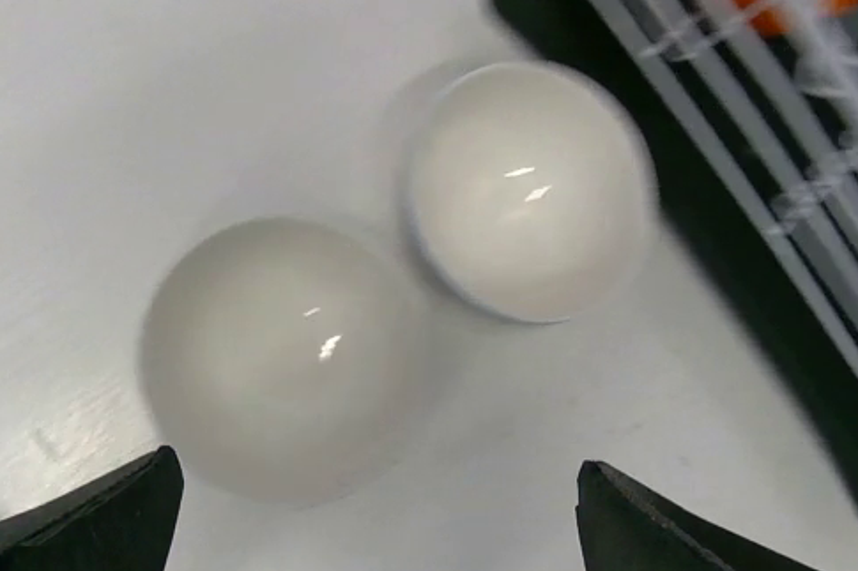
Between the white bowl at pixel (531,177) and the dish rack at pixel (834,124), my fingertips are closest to the white bowl.
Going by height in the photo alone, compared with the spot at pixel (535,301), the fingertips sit lower.
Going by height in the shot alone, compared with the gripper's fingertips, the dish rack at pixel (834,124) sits higher.
